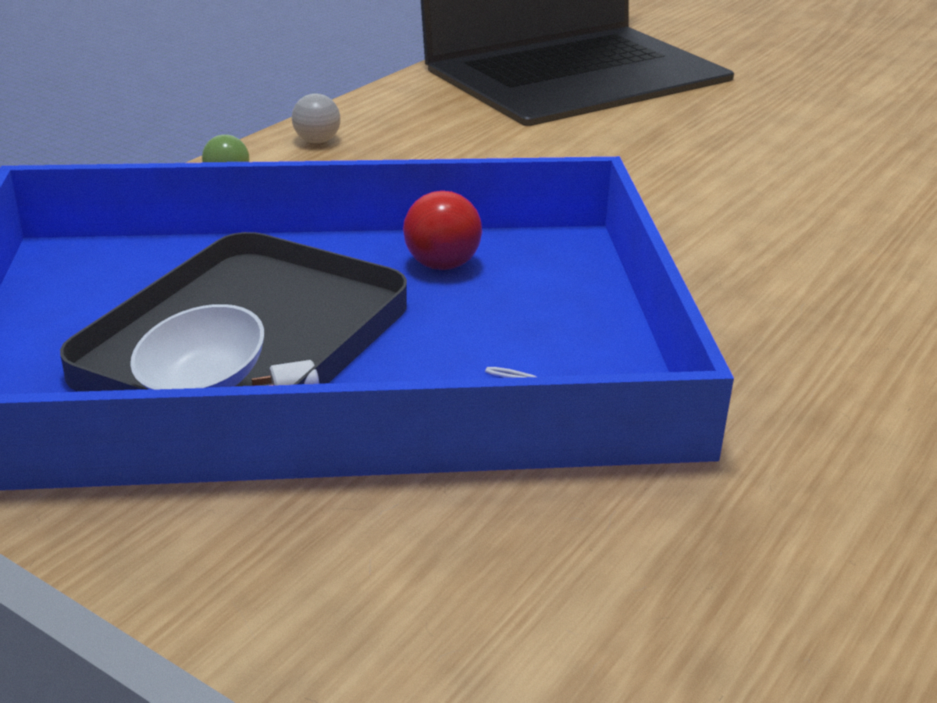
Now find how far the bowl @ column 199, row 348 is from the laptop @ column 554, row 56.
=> 0.87 meters
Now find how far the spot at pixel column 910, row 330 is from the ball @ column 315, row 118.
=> 0.68 meters
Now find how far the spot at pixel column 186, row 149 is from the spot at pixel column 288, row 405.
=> 2.86 meters
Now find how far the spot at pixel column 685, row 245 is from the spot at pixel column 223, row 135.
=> 0.50 meters
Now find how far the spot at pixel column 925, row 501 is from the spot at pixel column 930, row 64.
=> 1.03 meters
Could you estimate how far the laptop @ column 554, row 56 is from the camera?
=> 1.62 meters
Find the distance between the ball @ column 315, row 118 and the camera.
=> 1.34 meters
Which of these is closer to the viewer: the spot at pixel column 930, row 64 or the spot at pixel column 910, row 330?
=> the spot at pixel column 910, row 330
